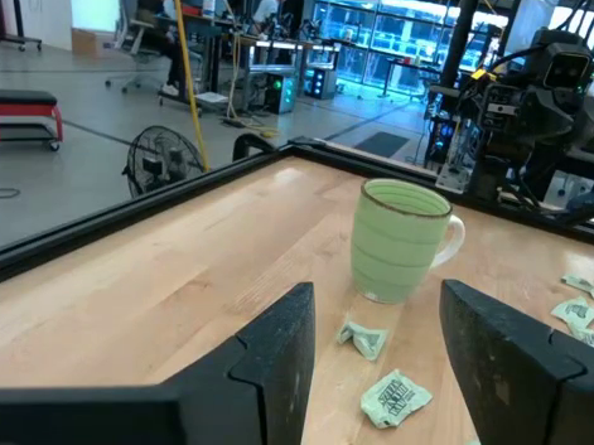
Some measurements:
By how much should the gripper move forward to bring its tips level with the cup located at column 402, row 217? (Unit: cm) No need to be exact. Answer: 23cm in the pointing direction.
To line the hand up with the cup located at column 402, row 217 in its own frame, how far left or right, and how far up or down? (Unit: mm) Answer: You'd move 45mm right and 60mm down.
